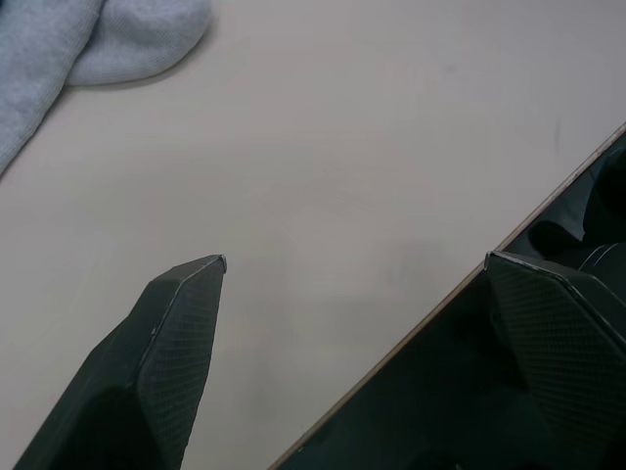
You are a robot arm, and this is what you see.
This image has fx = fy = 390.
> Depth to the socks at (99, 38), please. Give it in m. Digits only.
0.217
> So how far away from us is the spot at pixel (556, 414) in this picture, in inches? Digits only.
2.8
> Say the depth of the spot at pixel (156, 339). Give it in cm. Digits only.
6.1
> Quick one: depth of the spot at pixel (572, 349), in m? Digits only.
0.067
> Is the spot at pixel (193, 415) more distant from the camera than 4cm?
Yes.
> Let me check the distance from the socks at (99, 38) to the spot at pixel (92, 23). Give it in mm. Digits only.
11
